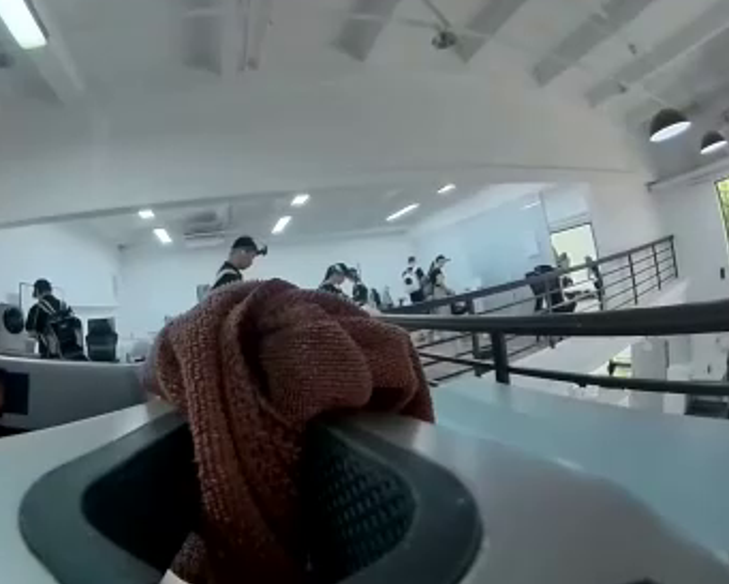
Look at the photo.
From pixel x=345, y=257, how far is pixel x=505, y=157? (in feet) ~12 feet.
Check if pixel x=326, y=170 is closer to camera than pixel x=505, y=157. Yes.
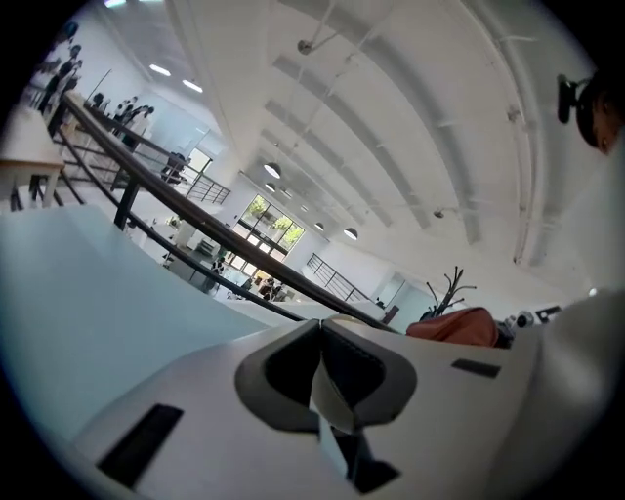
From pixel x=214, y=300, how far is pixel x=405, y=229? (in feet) ~18 feet.
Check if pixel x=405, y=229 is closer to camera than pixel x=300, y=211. Yes.
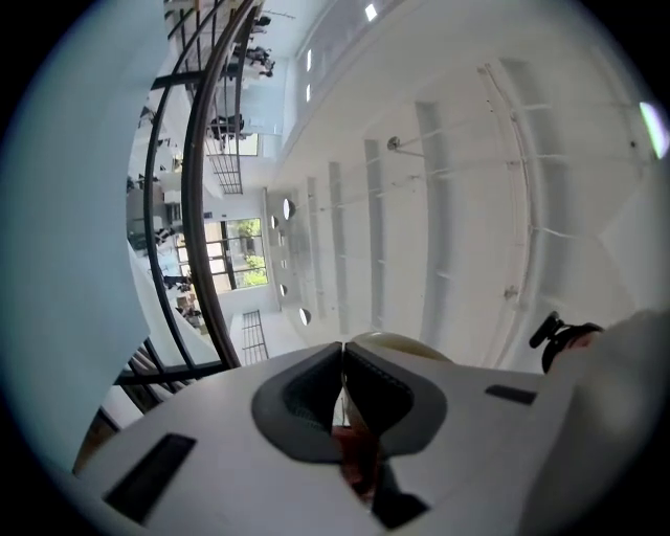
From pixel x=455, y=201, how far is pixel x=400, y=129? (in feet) ~6 feet.
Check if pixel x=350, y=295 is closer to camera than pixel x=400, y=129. No.
